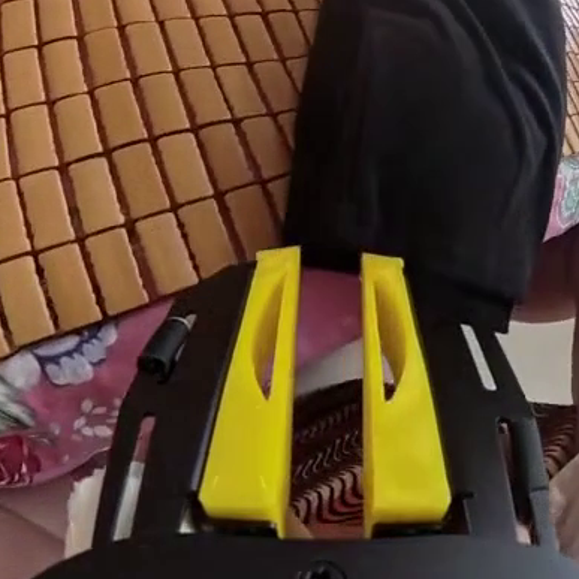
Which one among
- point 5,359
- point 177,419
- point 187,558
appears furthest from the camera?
point 5,359

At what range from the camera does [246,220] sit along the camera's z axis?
223 millimetres

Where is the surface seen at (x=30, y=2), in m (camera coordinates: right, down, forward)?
(-0.168, -0.171, 0.197)

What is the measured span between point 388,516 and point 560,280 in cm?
53.1

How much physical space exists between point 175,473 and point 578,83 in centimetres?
53.2

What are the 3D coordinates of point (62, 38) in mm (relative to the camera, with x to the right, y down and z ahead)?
(-139, -143, 202)

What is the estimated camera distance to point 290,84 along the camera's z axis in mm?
246

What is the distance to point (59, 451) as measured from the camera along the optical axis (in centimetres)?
20.3

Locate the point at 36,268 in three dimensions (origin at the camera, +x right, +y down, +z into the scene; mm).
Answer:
(-123, -8, 186)

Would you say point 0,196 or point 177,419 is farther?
point 0,196

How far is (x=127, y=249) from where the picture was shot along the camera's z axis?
0.661 ft

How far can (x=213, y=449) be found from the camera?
2.86 inches

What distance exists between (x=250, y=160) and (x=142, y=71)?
8.4 centimetres

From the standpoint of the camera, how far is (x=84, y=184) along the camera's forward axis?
0.20 metres

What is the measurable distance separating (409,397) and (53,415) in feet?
0.62

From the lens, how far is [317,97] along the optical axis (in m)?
0.23

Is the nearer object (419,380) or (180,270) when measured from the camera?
(419,380)

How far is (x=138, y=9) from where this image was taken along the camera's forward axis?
8.66 inches

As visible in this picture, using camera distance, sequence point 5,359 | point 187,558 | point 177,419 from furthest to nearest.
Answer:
point 5,359
point 177,419
point 187,558

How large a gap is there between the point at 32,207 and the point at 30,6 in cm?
13.4

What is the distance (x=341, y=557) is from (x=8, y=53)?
279mm

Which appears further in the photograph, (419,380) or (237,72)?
(237,72)

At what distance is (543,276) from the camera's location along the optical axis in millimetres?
492
